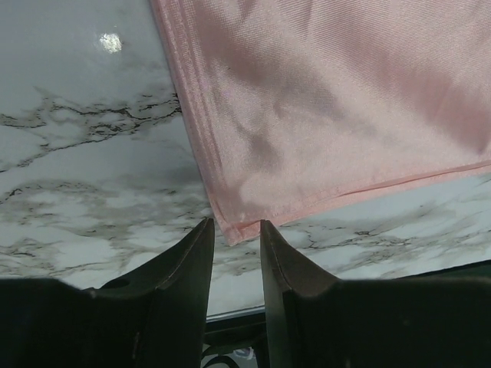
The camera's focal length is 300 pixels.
Robot, how far forward along the gripper's axis is the cloth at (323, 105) from your fingertips? Round it.
=> 4cm
Camera view: the cloth left or right of the gripper?
=> right
